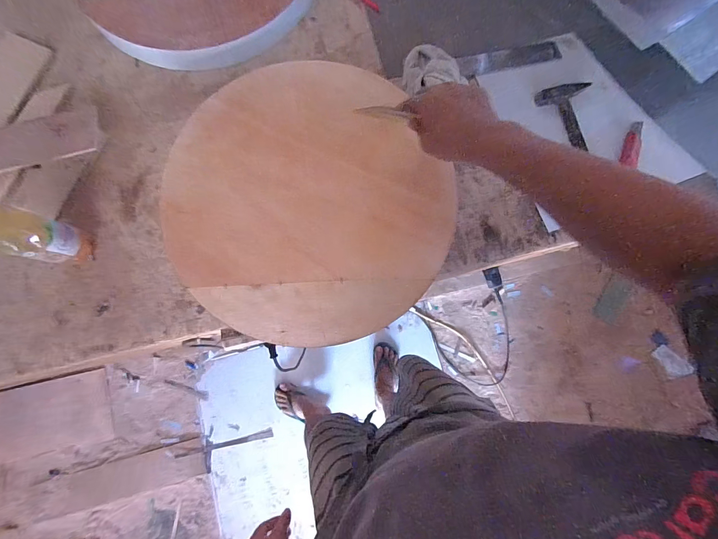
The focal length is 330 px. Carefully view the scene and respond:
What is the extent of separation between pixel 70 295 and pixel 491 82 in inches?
35.50

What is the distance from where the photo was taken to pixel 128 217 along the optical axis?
577 mm

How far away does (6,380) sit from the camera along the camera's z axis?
54.3cm

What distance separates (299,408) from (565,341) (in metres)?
1.115

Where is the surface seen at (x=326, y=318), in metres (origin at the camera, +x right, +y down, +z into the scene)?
(-0.051, 0.078, 0.524)

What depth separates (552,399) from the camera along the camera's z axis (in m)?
1.325

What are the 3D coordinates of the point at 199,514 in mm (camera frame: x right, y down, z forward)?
(-589, 907, 1208)

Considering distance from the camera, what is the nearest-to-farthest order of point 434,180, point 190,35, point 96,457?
point 434,180, point 190,35, point 96,457

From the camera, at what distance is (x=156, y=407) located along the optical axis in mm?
1260

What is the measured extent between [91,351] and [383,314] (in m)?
0.497

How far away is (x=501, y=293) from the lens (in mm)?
1347

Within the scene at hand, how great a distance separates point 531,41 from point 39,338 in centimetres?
105.1

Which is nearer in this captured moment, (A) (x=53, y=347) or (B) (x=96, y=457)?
(A) (x=53, y=347)

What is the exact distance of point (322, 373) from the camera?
4.247 feet

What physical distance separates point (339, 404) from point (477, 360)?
1.901ft

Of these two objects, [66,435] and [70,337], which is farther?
[66,435]

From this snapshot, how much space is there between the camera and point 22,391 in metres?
1.148

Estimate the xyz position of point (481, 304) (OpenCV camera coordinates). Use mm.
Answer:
(502, 145, 1340)

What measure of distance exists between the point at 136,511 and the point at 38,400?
1.749 feet

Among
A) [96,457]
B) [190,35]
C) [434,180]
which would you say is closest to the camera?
[434,180]

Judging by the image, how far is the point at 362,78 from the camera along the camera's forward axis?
563mm

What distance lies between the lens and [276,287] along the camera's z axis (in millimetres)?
527

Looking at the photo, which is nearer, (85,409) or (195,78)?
(195,78)
